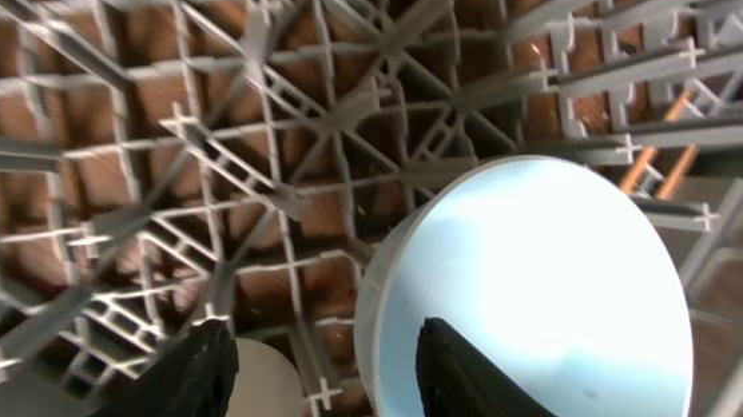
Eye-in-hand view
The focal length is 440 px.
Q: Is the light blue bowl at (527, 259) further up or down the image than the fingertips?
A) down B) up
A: B
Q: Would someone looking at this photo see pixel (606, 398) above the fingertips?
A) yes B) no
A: B
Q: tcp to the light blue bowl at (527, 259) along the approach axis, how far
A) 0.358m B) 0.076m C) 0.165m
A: B
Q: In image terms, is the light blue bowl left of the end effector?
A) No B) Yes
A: A
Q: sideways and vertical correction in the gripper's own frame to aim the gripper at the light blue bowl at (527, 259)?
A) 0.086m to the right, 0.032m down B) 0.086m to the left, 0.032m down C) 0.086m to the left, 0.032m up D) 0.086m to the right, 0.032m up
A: A
